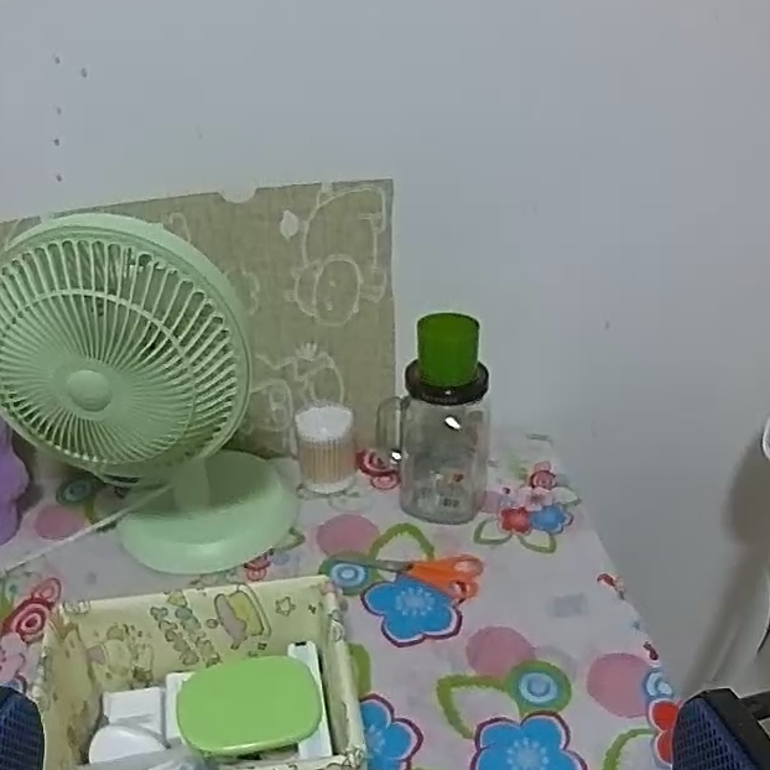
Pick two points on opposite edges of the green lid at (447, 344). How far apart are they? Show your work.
Actual span: about 6.3 cm
Edges: (447, 312), (447, 389)
Apparent span = 389 - 312 = 77 px
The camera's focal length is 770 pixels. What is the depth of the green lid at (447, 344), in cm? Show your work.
Depth = focal length * actual span / apparent span = 770 * 6.3 / 77 = 63.0 cm
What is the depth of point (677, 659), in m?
1.098
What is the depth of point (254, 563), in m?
0.663
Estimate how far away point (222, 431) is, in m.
0.559
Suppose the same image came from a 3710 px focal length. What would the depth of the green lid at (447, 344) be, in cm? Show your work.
Depth = focal length * actual span / apparent span = 3710 * 6.3 / 77 = 303.5 cm
